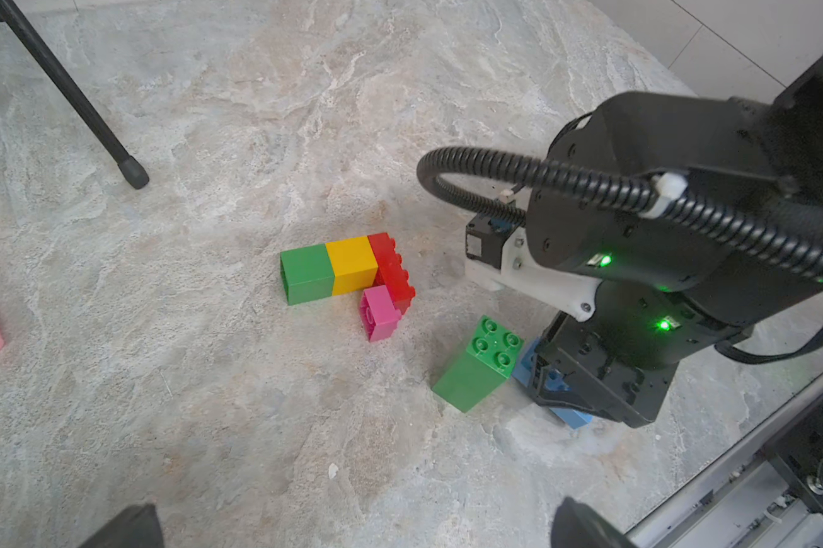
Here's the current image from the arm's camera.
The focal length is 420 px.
If I poke the left side of the green brick @ column 482, row 366, as seen in the image, does it move closer to the yellow brick @ column 351, row 256?
Options: no | yes
no
If an outpainting tool extended the scene outward past the green brick @ column 482, row 366, away from the yellow brick @ column 351, row 256, which border would grow, right or left?
Options: left | right
right
